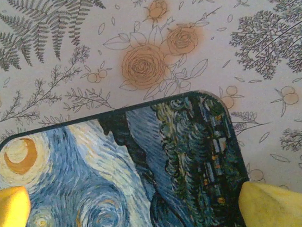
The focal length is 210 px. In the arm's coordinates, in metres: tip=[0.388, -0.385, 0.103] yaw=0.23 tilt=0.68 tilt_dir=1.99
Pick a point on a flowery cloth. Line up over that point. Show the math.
Flowery cloth: pixel (63, 41)
Where the gripper would land: (137, 192)
Error right in the picture: about -0.080 m
Error up in the picture: about 0.133 m
Picture right, in the arm's axes = (cos(yaw), sin(yaw)) = (cos(0.23), sin(0.23)) = (0.974, 0.228)
Picture up, in the arm's axes = (-sin(yaw), cos(yaw)) = (-0.228, 0.974)
Move = error right * picture right + error up * picture up = -0.080 * (0.974, 0.228) + 0.133 * (-0.228, 0.974) = (-0.108, 0.111) m
Goal = tip + move = (0.388, -0.385) + (-0.108, 0.111) = (0.280, -0.274) m
Distance to move = sqrt((-0.108)^2 + 0.111^2) = 0.155 m
Lined up already (within 0.02 m)? 0.155 >= 0.02, so no
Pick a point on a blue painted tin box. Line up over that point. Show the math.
Blue painted tin box: pixel (118, 166)
Where the gripper would land: (137, 192)
Error right in the picture: about -0.009 m
Error up in the picture: about 0.012 m
Picture right, in the arm's axes = (cos(yaw), sin(yaw)) = (cos(0.23), sin(0.23)) = (0.974, 0.228)
Picture up, in the arm's axes = (-sin(yaw), cos(yaw)) = (-0.228, 0.974)
Move = error right * picture right + error up * picture up = -0.009 * (0.974, 0.228) + 0.012 * (-0.228, 0.974) = (-0.012, 0.010) m
Goal = tip + move = (0.388, -0.385) + (-0.012, 0.010) = (0.376, -0.375) m
Distance to move = sqrt((-0.012)^2 + 0.010^2) = 0.016 m
Lined up already (within 0.02 m)? 0.016 < 0.02, so yes
